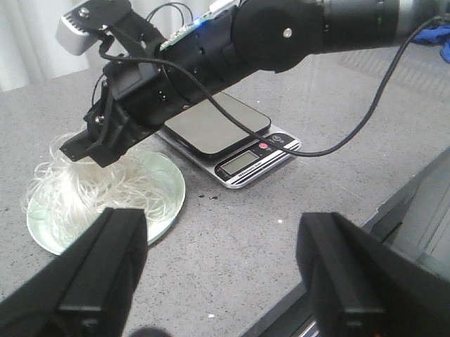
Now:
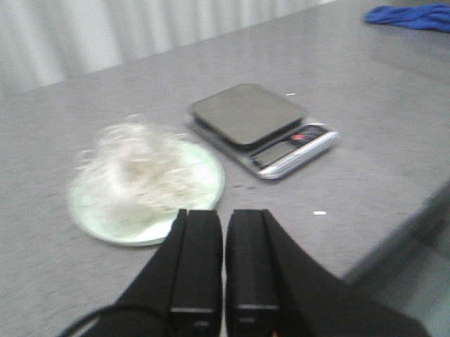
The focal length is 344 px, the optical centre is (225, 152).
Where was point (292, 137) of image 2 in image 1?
[257, 146]
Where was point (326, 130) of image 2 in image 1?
[290, 138]
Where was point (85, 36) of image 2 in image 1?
[48, 40]
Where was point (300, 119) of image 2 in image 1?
[265, 128]
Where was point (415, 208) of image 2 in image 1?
[371, 215]
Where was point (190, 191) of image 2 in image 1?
[149, 200]
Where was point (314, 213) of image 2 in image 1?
[275, 221]
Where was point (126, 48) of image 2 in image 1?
[93, 53]
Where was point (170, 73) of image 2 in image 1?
hidden
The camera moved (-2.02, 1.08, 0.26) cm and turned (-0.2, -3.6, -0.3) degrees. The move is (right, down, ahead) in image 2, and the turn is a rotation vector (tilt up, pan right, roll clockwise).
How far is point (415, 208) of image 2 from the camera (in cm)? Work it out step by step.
Same point in image 1: (371, 215)
Lens distortion: small
With the camera's turn undone = (371, 215) rotated by (0.2, 3.6, 0.3) degrees = (397, 216)
Parallax in x = 397 − 415 = -18 px
Pixels from centre = 397 − 225 = 172 px
Depth = (focal length × move right − pixels from centre × move ahead) ÷ parallax = (344 × (-2.02) − 172 × 0.26) ÷ (-18) = (-694.88 − 44.72) ÷ (-18) = -739.6 ÷ (-18) = 41.1 cm
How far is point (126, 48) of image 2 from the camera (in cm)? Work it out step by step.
Same point in image 1: (93, 53)
Lens distortion: small
With the camera's turn undone = (93, 53) rotated by (0.2, 3.6, 0.3) degrees = (118, 53)
Parallax in x = 118 − 126 = -8 px, too small to triangulate
Depth by eye ≈ 79.6 cm
